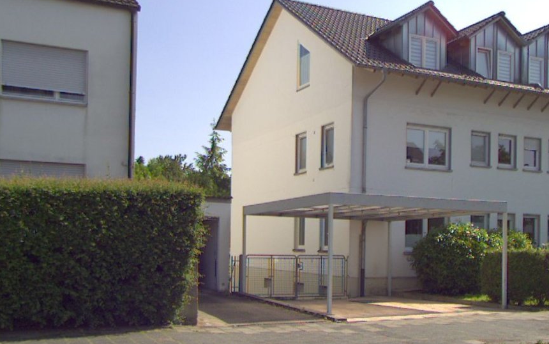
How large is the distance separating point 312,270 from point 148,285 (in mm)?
11702

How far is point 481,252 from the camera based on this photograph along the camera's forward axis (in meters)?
16.9

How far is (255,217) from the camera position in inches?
1049

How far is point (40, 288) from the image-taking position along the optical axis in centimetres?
994

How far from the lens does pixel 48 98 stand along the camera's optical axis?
16.5m

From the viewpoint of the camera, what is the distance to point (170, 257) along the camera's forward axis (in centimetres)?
1085

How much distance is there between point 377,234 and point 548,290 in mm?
5911

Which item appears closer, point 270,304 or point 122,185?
point 122,185

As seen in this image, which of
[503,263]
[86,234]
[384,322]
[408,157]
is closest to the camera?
[86,234]

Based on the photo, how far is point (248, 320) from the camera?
11.4 m

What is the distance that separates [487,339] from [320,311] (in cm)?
364

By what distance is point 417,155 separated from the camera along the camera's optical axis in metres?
24.7

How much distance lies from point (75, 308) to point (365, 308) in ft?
20.5

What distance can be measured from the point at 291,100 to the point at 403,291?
27.9 feet

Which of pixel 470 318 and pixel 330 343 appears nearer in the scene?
pixel 330 343

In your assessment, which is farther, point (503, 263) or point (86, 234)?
point (503, 263)

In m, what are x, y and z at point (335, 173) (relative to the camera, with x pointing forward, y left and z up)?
(20.79, -2.01, -0.07)

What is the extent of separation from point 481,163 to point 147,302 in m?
15.3

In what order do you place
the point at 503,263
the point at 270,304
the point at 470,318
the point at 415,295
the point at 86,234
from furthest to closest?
the point at 415,295
the point at 503,263
the point at 270,304
the point at 470,318
the point at 86,234

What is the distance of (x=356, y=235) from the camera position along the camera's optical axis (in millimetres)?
20129

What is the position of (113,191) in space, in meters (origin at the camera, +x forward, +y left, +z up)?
(10.41, 2.66, -0.31)

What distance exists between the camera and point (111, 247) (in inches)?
412

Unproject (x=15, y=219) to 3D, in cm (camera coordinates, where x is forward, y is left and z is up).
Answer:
(975, 404, -72)
